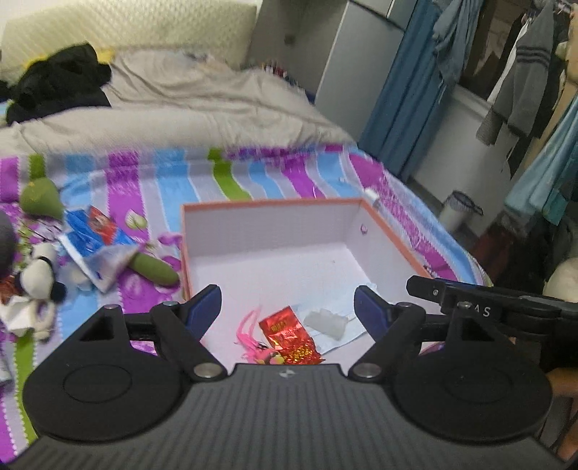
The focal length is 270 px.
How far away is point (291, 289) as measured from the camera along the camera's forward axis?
45.5 centimetres

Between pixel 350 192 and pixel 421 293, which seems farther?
pixel 350 192

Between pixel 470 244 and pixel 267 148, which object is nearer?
pixel 267 148

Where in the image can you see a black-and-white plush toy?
(38, 274)

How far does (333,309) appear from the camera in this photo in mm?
441

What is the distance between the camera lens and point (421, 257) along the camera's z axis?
0.565 meters

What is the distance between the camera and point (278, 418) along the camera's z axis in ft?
0.143

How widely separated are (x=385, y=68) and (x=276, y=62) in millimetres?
944

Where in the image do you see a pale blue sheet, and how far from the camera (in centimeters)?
(347,330), 40.7 centimeters

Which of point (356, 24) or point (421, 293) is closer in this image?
point (421, 293)

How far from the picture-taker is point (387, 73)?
2.017 m

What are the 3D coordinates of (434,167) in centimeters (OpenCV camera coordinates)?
(129.5, -53.5, 211.8)

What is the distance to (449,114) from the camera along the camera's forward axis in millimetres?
1852

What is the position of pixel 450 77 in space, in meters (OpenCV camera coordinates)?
(0.835, -0.773, 1.054)

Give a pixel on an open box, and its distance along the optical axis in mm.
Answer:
(274, 231), 483 mm

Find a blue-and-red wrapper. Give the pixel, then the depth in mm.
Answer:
[92, 231], 341 mm

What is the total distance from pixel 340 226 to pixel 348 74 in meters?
1.793

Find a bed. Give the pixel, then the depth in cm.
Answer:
[252, 174], 68.3 cm

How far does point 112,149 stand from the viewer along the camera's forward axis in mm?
523

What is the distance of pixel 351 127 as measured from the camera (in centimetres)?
228.0

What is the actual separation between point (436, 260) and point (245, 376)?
0.642 m

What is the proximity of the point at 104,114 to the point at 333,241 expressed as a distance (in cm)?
69.8

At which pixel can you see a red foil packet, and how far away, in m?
(289,336), 0.371 m
